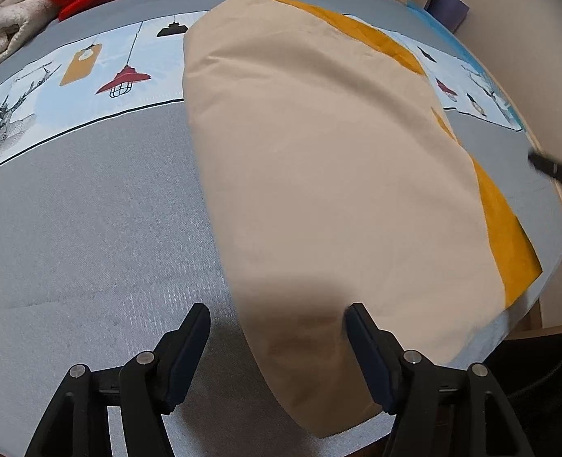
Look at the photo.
Of pixel x=345, y=280 and pixel x=144, y=129, the camera is farther from pixel x=144, y=129.
Of pixel x=281, y=303 and pixel x=270, y=440, the one nearer the lens is pixel x=281, y=303.
The scene depth at pixel x=301, y=444 is 14.5 cm.
